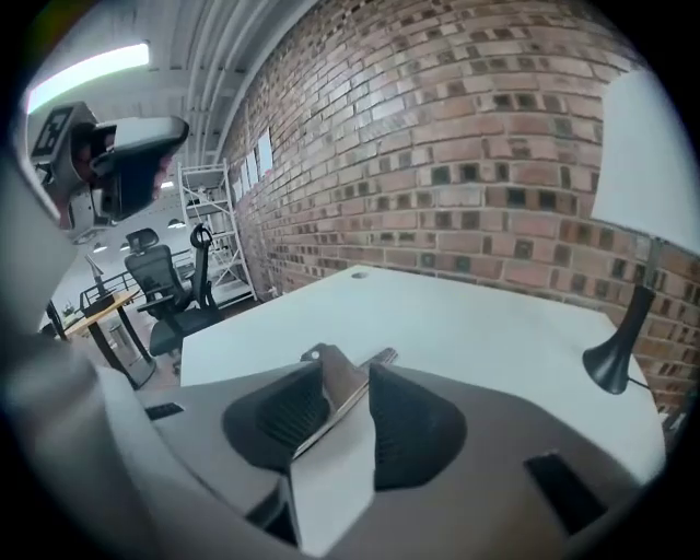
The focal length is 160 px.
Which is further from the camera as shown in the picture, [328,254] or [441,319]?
[328,254]

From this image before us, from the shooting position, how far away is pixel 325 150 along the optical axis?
569 mm

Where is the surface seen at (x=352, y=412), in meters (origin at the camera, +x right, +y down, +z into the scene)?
(0.004, 0.155, 0.157)

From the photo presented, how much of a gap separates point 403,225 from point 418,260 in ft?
0.386

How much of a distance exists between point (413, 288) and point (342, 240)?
1.246ft

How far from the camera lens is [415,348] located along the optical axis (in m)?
0.220

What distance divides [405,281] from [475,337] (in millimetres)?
250

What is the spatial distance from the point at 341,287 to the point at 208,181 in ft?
8.881

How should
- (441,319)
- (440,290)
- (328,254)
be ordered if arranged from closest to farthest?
(441,319)
(440,290)
(328,254)

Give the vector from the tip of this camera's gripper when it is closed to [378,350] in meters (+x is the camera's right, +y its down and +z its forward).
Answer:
(0.050, 0.054, 0.119)

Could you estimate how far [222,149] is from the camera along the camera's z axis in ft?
5.428

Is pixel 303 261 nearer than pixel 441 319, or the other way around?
pixel 441 319

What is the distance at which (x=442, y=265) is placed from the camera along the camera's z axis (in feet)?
1.421

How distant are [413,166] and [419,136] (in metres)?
0.088

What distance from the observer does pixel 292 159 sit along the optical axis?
71.8cm

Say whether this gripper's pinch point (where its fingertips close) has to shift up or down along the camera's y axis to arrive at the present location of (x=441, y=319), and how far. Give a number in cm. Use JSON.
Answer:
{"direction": "down", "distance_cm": 2.4}

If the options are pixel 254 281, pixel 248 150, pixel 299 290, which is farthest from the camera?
pixel 254 281

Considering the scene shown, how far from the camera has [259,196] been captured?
1.119 metres

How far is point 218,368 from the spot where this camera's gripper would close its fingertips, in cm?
24.2

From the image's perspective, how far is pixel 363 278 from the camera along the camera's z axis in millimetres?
505

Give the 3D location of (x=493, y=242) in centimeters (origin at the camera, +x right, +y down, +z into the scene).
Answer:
(35.4, -8.6, 32.2)

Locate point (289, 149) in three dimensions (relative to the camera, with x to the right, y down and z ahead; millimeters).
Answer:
(-317, -677, 710)

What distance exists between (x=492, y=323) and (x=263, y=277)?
186.0 centimetres

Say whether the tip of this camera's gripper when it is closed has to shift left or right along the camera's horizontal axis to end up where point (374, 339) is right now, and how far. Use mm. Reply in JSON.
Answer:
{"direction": "right", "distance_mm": 47}

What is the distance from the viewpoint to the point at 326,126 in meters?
0.519

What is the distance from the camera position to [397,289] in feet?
1.335

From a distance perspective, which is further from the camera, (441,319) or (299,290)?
(299,290)
